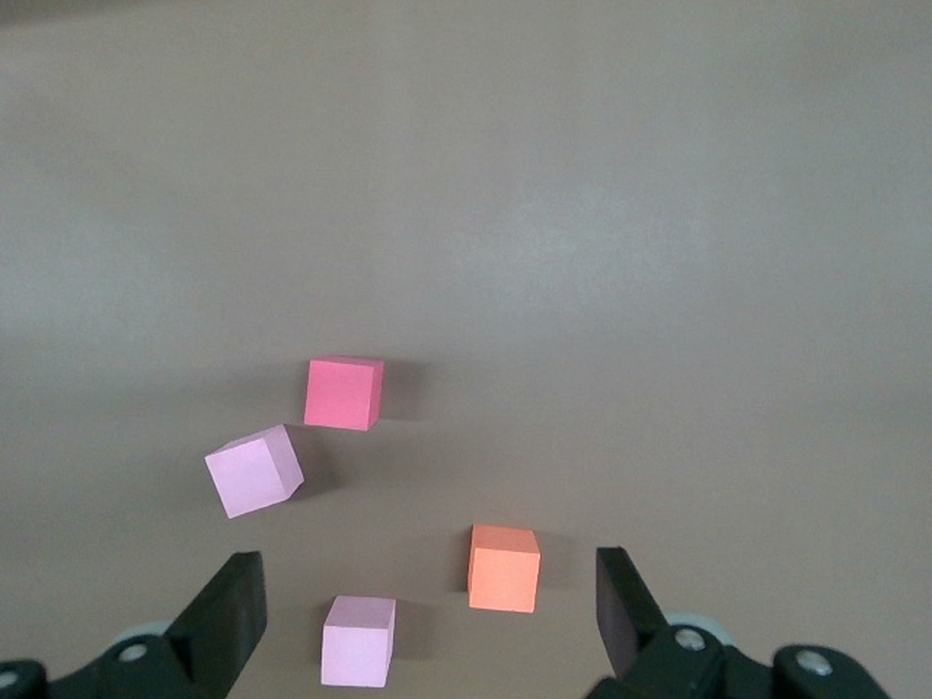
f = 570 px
Input: Teleop here, how wide is the pink cube at (257, 474) so I can set the jaws?
Output: 78 millimetres, roughly.
Input: How wide is the orange block at (503, 554) where the fingers would close on it?
Output: About 66 millimetres.
Input: Along the viewing direction, how far away is the orange block at (503, 554)?
Output: Roughly 531 millimetres from the viewpoint.
Input: What distance separates the orange block at (503, 554) from the purple block at (360, 622)?
Output: It's about 157 millimetres.
Input: I'd like the distance from the camera to the purple block at (360, 622).
Output: Its depth is about 547 millimetres.
